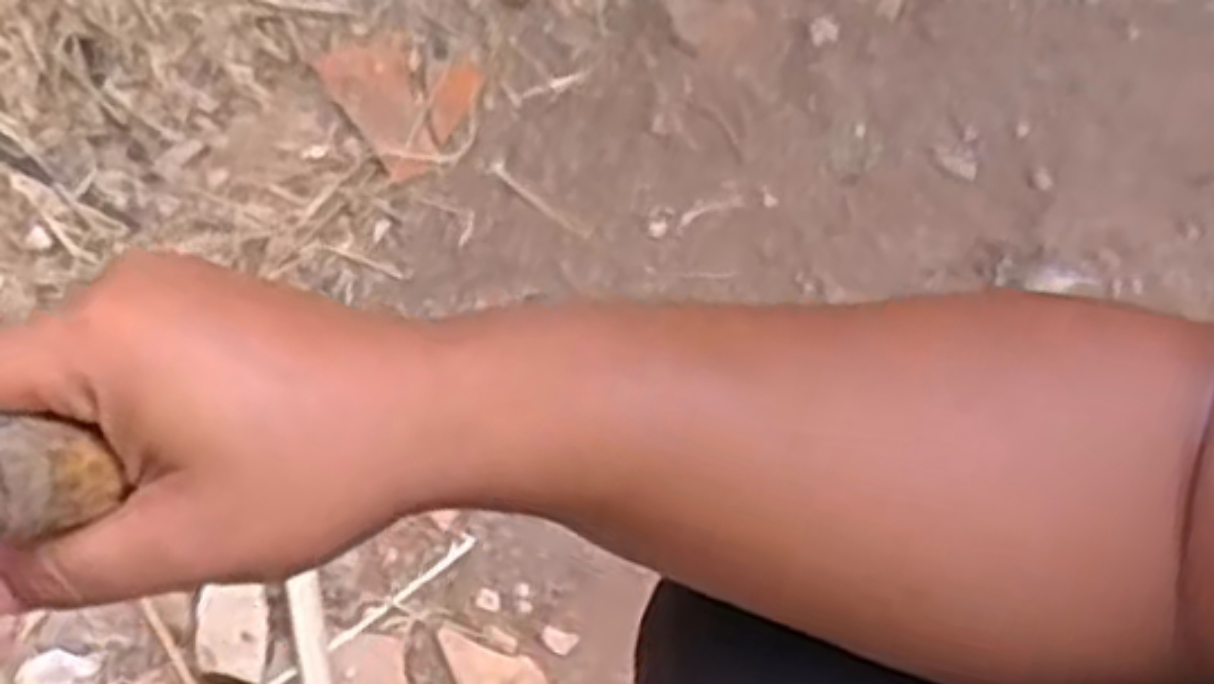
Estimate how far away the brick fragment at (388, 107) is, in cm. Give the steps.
Edges: (349, 40), (443, 165)
Real size ≈ 12.9 cm
Apparent size = sqrt((443 - 349)^2 + (165 - 40)^2) = 156 px
Focal length ≈ 1420 px
Depth = focal length * real size / apparent size = 1420 * 12.9 / 156 = 117.4 cm
